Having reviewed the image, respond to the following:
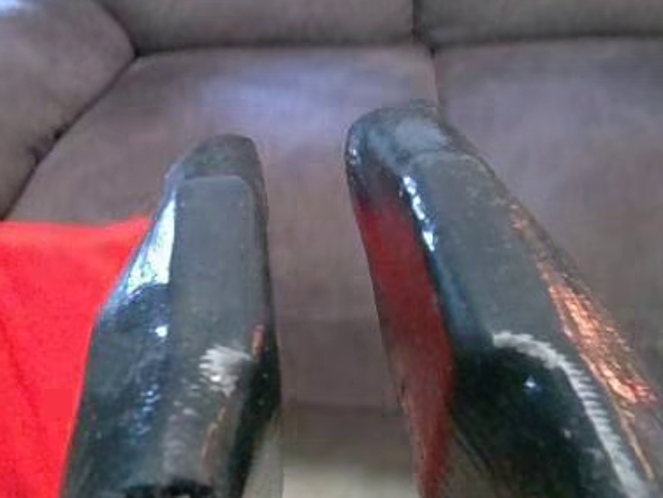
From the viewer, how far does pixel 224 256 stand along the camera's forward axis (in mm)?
64

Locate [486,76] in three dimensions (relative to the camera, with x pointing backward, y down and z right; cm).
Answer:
(-94.8, -22.8, 20.1)

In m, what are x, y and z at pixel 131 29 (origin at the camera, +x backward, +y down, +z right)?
(-1.078, -0.351, -0.320)

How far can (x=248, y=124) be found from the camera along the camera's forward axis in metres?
0.841

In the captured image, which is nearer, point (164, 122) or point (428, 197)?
point (428, 197)

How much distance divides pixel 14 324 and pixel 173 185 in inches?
24.64

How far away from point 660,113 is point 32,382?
72.7 centimetres

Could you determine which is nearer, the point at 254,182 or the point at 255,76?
the point at 254,182

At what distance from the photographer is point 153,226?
0.070m

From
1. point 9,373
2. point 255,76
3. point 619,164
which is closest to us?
point 9,373

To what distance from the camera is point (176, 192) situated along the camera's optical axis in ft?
0.241

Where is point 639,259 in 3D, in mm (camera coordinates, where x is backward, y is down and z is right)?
(-717, 8, 288)

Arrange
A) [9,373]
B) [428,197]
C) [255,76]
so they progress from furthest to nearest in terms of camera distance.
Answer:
[255,76] > [9,373] > [428,197]

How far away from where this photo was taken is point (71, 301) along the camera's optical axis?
63.6 centimetres

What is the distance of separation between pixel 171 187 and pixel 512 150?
775 mm

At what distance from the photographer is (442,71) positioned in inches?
39.26

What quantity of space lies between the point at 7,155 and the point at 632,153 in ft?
2.252

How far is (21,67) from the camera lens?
847 mm

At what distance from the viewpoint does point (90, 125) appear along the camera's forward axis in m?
0.875

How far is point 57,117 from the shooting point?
2.838 ft

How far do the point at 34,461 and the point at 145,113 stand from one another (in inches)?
17.57

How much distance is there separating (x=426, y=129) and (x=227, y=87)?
87.0cm

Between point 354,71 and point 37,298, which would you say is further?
point 354,71
